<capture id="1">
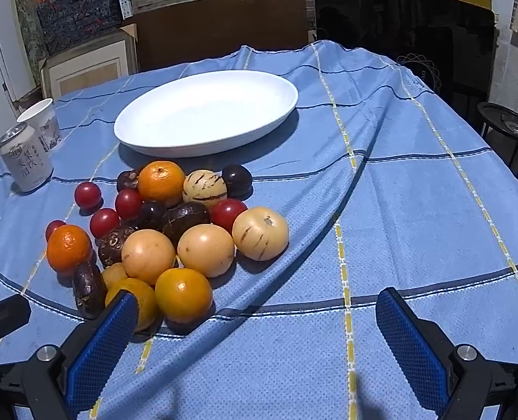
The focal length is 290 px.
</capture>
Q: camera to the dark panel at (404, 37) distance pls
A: 1.050 metres
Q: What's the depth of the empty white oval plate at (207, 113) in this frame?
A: 0.410 metres
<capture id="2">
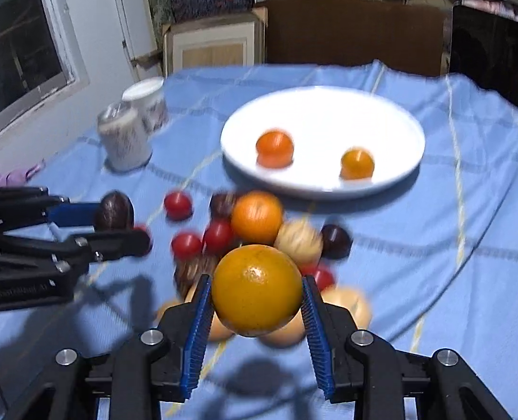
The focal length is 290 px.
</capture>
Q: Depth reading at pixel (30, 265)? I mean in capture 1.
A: 0.234 metres
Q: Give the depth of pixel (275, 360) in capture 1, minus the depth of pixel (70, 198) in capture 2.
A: -0.207 metres
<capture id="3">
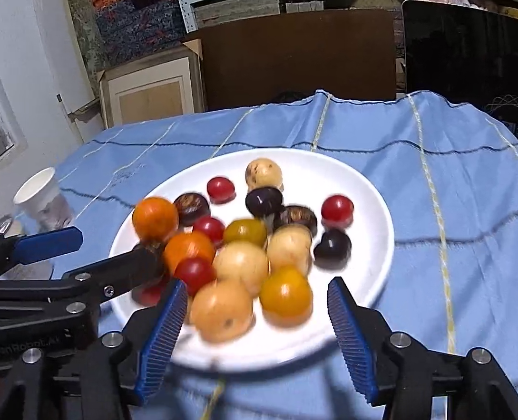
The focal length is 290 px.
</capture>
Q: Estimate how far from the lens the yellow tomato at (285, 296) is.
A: 0.186 metres
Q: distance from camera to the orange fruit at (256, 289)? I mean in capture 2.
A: 0.101 metres
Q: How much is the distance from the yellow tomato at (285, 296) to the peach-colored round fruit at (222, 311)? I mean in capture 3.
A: 0.042 metres
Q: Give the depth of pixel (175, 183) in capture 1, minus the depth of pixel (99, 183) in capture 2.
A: -0.127 metres
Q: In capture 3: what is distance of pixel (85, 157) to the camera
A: 0.546 metres
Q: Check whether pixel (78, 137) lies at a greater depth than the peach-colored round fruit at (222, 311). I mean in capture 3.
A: Yes
